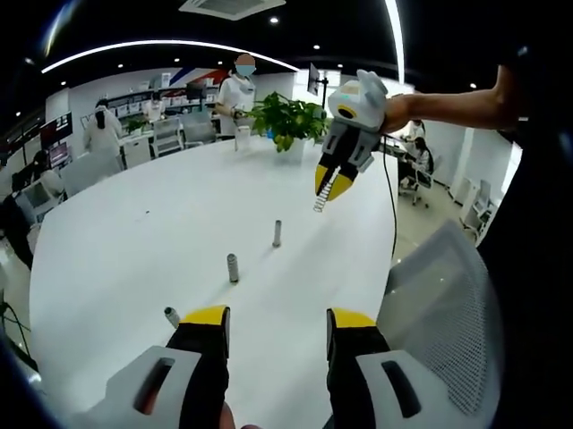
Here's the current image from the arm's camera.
The spot at (167, 101) appears at a camera distance of 12ft.
The spot at (314, 75) appears at a camera distance of 5ft.
The spot at (184, 116) appears at a camera distance of 6ft.
